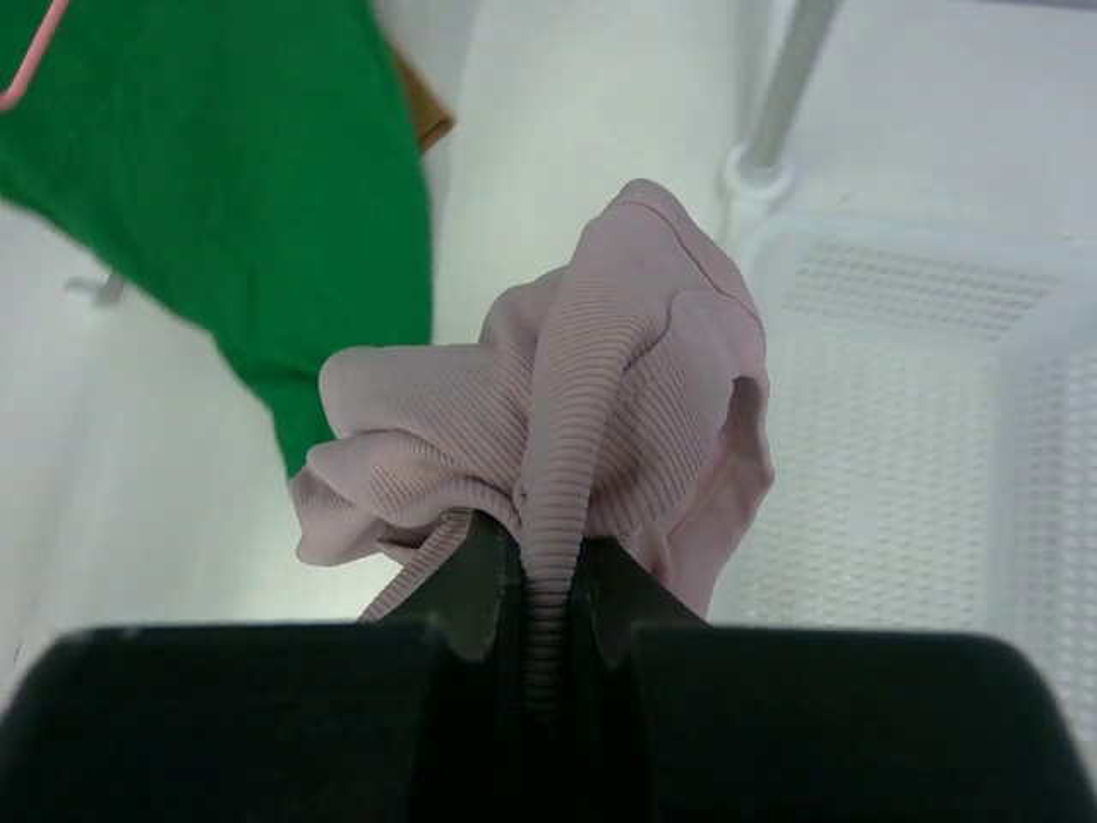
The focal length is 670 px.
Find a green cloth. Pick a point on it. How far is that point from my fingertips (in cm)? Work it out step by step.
Where the fingertips would meet: at (547, 506), depth ≈ 14.9 cm
Green cloth: at (218, 144), depth ≈ 45.7 cm
Forward = object depth − fingertip depth = 45.7 − 14.9 = 30.8 cm
Right of the fingertips ≈ -23.0 cm
Down from the fingertips ≈ -20.8 cm
Distance = √(forward² + right² + down²) = √(30.8² + (-23.0)² + (-20.8)²) = 43.7 cm
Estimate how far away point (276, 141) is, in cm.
47.5
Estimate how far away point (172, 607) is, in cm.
50.5
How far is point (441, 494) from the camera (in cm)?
13.0
